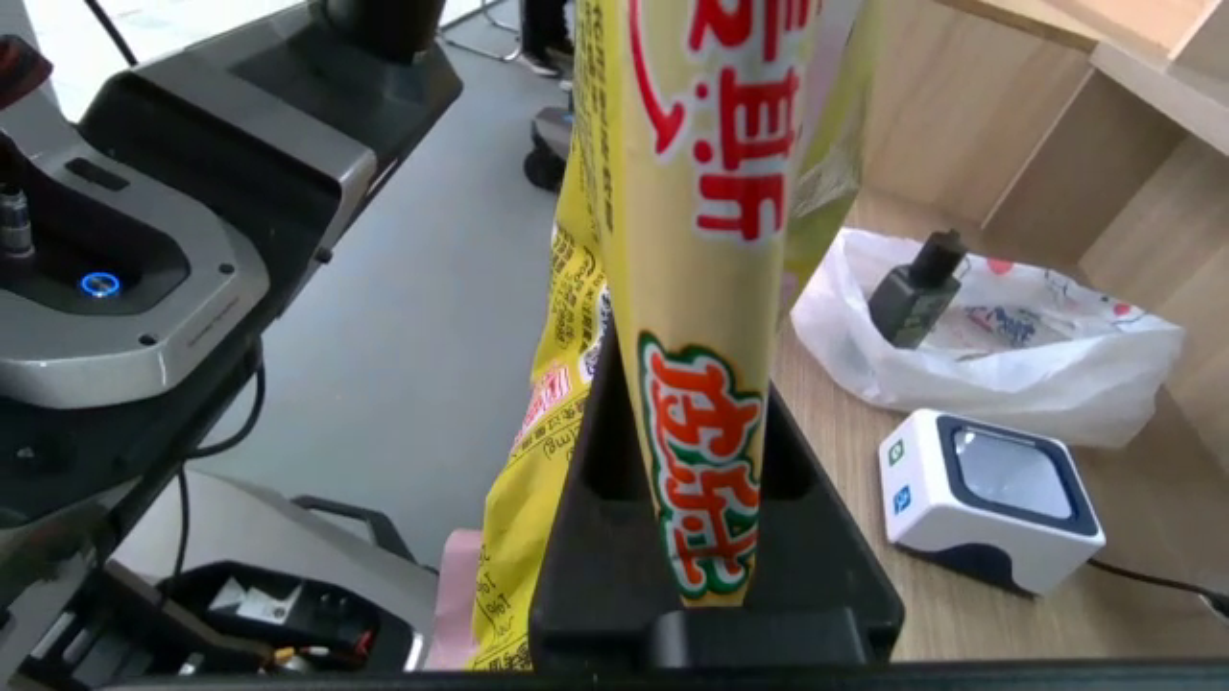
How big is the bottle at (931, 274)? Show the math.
True size ≈ 9.6 cm
Opposite edges: (881, 335), (960, 241)
Size in pixels = √((960 − 881)² + (335 − 241)²) = 123 px
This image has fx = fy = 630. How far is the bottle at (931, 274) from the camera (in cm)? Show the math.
Distance from the camera = focal length × true size ÷ size in pixels = 630 × 9.6 ÷ 123 = 49.2 cm
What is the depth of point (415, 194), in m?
1.949
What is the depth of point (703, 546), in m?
0.064
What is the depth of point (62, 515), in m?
0.237
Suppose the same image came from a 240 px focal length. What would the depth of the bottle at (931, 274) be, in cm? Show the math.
Distance from the camera = focal length × true size ÷ size in pixels = 240 × 9.6 ÷ 123 = 18.7 cm
